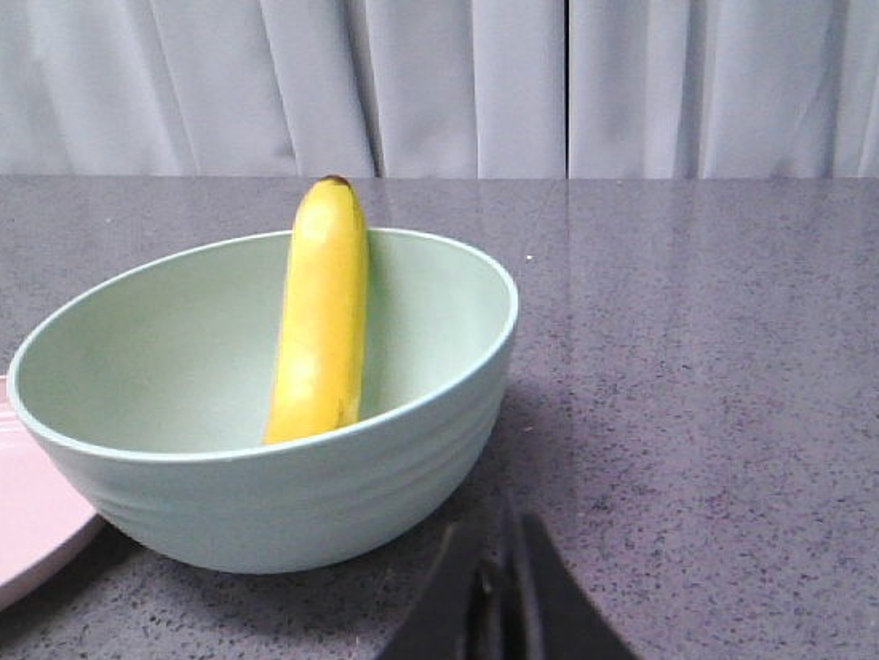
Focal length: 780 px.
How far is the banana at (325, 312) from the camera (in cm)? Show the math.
Actual span: about 3.8 cm
Edge pixels: (284, 307), (366, 318)
Span in the image = sqrt((366 - 284)^2 + (318 - 307)^2) = 83 px
Distance from the camera = focal length * actual span / span in the image = 780 * 3.8 / 83 = 35.7 cm
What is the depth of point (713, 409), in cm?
41.6
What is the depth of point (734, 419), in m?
0.41
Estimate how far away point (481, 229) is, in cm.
67.1
